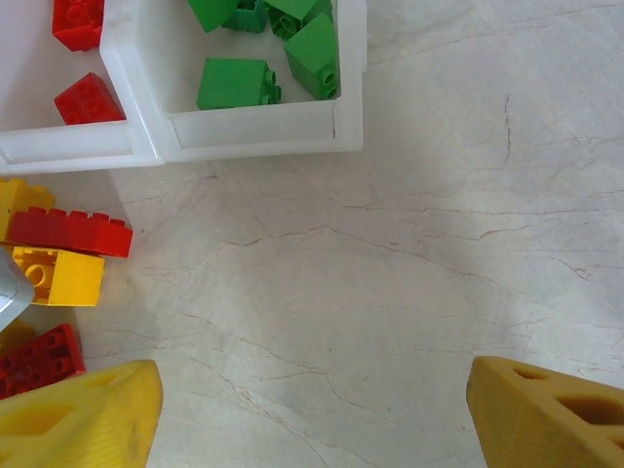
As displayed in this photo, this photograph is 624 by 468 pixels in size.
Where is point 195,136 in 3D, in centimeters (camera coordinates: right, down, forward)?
(-6.3, -5.6, 21.6)

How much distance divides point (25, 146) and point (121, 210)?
66mm

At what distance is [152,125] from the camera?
0.698 feet

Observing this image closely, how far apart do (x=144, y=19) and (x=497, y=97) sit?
0.21 m

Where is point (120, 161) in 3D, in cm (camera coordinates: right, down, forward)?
(-11.3, -4.5, 23.1)

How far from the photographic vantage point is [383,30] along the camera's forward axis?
25.5 cm

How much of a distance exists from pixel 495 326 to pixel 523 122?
0.12 m

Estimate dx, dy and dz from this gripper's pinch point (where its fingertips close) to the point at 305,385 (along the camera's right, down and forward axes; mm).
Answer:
(-3, 51, 127)

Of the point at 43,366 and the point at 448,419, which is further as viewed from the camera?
the point at 43,366

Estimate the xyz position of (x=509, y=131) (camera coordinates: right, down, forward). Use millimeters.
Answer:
(121, -62, 228)

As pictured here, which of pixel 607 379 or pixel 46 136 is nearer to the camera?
pixel 607 379

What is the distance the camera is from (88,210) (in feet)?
0.88

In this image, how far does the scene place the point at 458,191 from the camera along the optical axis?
22.6 cm

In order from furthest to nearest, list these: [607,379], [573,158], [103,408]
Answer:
[573,158], [607,379], [103,408]

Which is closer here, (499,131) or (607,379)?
(607,379)

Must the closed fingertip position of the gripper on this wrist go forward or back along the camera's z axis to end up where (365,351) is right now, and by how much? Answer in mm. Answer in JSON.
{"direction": "forward", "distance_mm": 125}

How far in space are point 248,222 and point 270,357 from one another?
0.08 m

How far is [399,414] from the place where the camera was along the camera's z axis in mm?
208

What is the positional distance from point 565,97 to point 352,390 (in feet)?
0.70

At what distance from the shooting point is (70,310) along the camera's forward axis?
25.5cm

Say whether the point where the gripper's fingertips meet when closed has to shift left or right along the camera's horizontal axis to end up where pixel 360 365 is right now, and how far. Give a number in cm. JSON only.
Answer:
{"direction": "right", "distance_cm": 2.8}

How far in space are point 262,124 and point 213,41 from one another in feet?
0.35

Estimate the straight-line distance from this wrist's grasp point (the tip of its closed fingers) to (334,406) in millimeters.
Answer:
137

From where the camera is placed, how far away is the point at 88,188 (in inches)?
10.68

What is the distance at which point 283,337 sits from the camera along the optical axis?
0.746 feet

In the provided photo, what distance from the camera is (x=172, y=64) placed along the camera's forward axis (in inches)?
8.72

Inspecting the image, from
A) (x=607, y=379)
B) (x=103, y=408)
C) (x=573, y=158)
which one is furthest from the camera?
(x=573, y=158)
